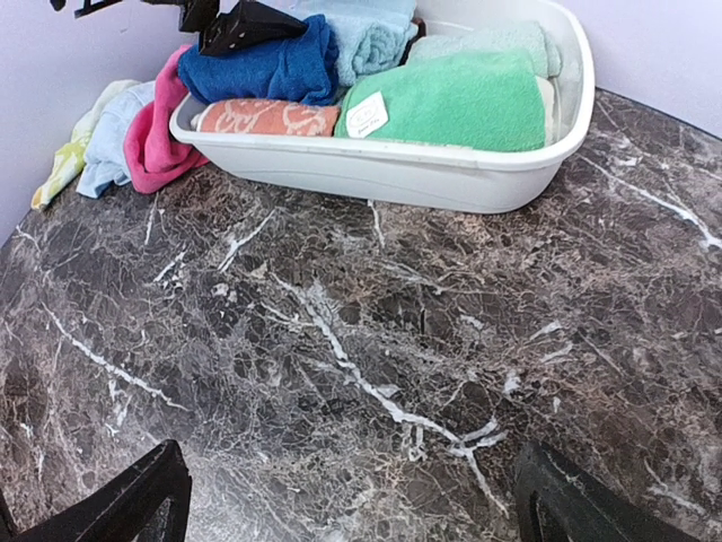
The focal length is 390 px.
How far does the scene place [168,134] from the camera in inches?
12.86

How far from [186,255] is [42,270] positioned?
0.261 m

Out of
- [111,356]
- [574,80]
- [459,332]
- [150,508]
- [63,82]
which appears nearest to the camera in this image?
[150,508]

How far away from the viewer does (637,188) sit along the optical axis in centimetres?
25.2

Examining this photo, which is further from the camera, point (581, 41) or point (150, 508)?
point (581, 41)

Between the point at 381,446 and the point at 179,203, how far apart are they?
1.003 feet

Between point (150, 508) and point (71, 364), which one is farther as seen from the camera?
point (71, 364)

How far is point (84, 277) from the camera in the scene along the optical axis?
35.8cm

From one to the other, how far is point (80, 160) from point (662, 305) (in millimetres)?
718

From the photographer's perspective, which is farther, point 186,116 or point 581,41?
point 186,116

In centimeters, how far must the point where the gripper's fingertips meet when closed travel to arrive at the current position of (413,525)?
13.0

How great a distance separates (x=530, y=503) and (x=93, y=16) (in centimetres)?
82.3

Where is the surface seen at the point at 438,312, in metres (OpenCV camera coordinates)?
(0.057, 0.026, 0.246)

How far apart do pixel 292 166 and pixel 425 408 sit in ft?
0.626

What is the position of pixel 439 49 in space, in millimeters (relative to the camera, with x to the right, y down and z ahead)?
(84, -210, 317)

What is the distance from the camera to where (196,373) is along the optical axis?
0.867ft

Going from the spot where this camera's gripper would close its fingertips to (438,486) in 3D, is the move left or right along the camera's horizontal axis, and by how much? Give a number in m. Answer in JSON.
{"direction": "right", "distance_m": 0.049}

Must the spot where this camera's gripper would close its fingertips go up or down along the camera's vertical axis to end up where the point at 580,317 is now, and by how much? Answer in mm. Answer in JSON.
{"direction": "up", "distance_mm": 22}

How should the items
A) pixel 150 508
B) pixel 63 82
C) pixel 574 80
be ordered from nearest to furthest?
pixel 150 508, pixel 574 80, pixel 63 82

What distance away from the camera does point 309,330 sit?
10.30 inches

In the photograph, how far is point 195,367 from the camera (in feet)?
0.877

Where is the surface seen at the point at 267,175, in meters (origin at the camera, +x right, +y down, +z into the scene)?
(-0.069, -0.081, 0.313)

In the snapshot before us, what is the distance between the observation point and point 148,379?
271 millimetres

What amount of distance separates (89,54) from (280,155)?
0.573 metres

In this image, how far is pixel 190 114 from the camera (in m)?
0.328

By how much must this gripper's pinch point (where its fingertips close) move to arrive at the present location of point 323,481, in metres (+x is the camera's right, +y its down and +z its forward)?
(-0.017, 0.072, 0.113)

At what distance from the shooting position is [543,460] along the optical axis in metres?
0.081
